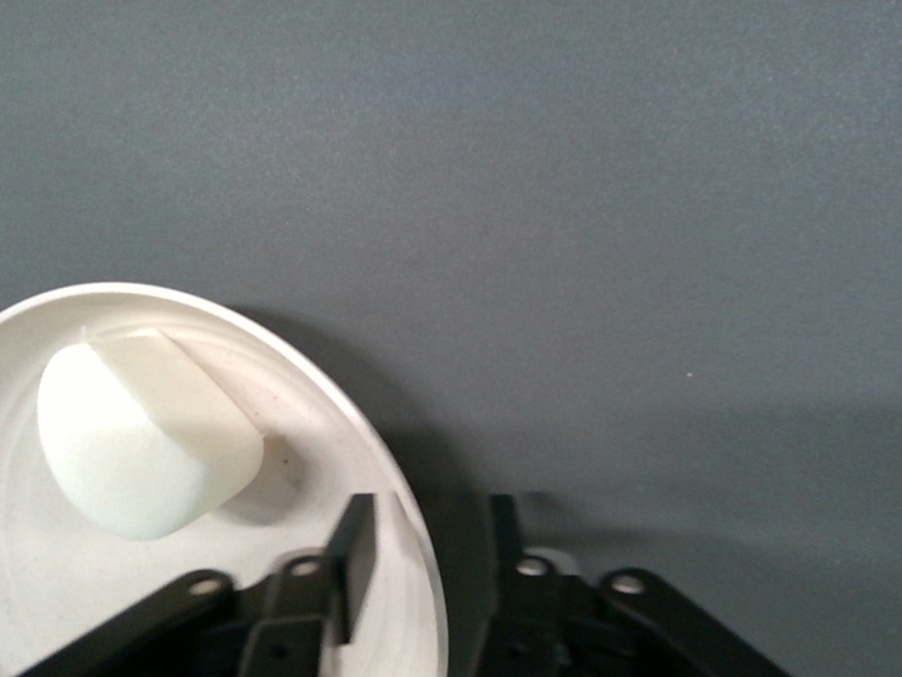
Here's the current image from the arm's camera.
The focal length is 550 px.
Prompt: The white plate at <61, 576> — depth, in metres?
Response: 0.201 m

